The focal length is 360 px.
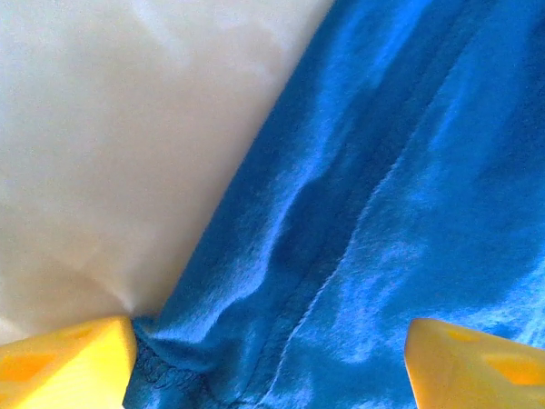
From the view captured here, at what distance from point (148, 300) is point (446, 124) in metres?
0.095

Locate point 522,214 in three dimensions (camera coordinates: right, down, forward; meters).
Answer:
(0.081, 0.003, 0.116)

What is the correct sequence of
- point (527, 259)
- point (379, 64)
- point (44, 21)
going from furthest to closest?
point (527, 259) > point (379, 64) > point (44, 21)

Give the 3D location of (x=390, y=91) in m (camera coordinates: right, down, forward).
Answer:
(0.031, -0.030, 0.094)

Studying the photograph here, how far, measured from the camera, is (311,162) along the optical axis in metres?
0.092

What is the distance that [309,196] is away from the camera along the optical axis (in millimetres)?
97

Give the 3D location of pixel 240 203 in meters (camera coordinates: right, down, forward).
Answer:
(-0.008, 0.000, 0.090)

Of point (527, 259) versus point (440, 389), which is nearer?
point (440, 389)

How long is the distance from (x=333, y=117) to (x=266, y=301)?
0.177 feet

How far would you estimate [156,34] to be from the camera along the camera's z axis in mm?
74

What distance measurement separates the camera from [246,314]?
101 millimetres

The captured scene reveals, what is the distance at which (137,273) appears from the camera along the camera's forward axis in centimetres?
9.0

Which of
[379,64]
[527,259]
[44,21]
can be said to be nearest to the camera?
[44,21]

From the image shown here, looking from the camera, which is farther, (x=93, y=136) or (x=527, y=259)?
(x=527, y=259)

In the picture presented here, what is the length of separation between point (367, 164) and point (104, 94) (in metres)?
0.067

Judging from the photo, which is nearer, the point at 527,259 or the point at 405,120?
the point at 405,120

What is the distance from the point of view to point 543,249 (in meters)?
0.119

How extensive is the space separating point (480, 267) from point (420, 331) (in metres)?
0.047

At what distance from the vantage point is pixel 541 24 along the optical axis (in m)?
0.100

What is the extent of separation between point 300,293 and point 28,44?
86mm

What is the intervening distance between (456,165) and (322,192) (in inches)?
1.71

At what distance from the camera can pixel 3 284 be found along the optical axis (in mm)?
80

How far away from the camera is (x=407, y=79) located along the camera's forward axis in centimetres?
9.5
